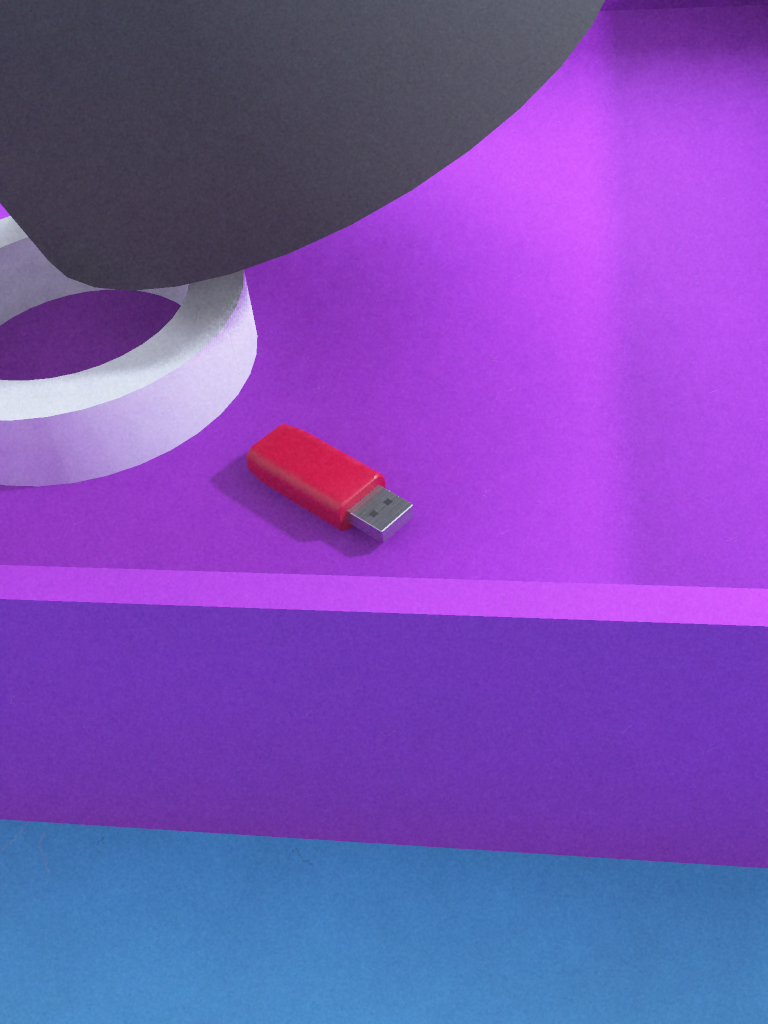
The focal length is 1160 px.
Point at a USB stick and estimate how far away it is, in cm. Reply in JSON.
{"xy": [328, 482], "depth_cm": 29.5}
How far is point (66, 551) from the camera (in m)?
0.300
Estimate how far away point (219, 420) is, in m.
0.331
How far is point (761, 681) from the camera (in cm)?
18.5
